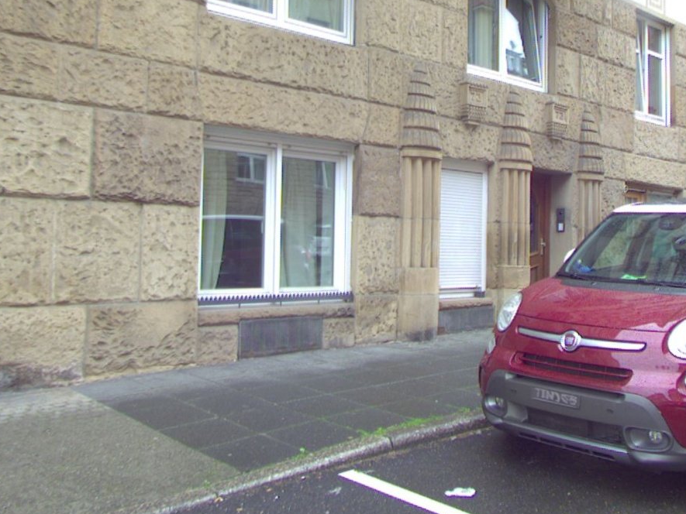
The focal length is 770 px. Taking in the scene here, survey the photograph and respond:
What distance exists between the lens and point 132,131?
6639 millimetres

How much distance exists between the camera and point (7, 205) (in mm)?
5986

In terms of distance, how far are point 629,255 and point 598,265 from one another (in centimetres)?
75

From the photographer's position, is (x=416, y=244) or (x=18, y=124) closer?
(x=18, y=124)

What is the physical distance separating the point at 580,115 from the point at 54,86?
7.97 m

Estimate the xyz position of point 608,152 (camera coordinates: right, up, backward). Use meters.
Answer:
(4.13, 1.57, -11.99)

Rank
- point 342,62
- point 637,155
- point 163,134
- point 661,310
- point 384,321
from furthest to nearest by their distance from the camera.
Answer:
point 637,155 → point 384,321 → point 342,62 → point 163,134 → point 661,310

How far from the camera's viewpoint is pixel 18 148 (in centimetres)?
600

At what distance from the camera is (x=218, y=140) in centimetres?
753

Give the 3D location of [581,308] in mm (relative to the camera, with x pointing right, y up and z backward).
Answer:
(1410, -288, -4599)

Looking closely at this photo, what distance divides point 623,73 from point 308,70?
259 inches

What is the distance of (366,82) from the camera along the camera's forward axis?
335 inches

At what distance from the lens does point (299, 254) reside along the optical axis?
8770mm

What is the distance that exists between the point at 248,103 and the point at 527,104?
467 centimetres

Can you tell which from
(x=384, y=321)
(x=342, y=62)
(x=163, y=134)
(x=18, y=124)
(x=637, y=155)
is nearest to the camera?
(x=18, y=124)

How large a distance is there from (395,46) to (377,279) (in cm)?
261

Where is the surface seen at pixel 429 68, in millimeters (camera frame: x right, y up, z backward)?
(1041, 2187, -9161)

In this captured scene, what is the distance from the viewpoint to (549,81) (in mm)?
11117

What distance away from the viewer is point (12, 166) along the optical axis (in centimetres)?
597

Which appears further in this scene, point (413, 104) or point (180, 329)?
point (413, 104)

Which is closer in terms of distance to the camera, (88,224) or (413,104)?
(88,224)

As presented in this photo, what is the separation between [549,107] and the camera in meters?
10.8

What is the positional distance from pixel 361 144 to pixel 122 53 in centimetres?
291
